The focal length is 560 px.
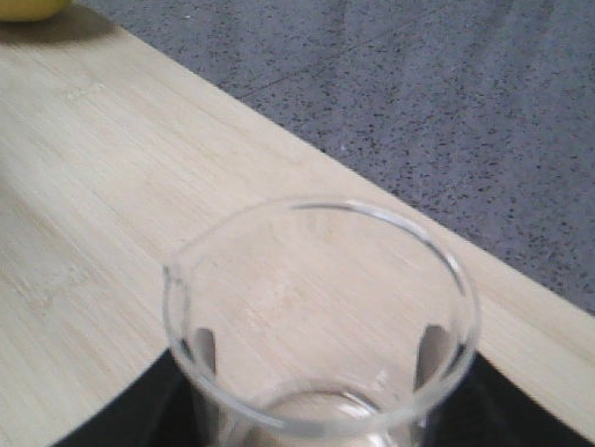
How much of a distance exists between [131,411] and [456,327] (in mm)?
53

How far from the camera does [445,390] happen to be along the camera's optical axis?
0.275 ft

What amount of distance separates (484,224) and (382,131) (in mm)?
73

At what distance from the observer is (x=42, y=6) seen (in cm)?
27.0

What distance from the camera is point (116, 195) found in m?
0.201

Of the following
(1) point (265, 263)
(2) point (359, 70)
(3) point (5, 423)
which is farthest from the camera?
(2) point (359, 70)

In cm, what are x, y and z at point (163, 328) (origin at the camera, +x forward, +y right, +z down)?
(16.0, -3.7, 2.9)

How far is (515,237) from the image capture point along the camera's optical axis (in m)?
0.217

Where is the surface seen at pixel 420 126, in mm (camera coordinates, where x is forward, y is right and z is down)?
(275, 60, -47)

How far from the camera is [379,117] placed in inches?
11.00

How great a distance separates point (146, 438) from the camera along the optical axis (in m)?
0.076

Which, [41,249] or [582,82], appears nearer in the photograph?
[41,249]

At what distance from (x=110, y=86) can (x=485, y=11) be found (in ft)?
0.873

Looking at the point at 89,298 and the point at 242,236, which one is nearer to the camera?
the point at 242,236

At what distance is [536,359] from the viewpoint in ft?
0.505

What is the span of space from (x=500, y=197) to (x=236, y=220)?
16.1 centimetres

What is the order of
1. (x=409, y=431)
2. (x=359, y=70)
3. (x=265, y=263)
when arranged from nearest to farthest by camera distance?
1. (x=409, y=431)
2. (x=265, y=263)
3. (x=359, y=70)

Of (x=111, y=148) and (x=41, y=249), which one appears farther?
(x=111, y=148)

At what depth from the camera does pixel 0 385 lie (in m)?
0.146

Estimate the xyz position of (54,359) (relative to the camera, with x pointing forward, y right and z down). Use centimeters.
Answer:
(15.1, -6.2, 3.5)

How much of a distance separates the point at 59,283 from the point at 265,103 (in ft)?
0.483

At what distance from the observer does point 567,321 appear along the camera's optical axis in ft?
0.537

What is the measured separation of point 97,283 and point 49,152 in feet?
0.238
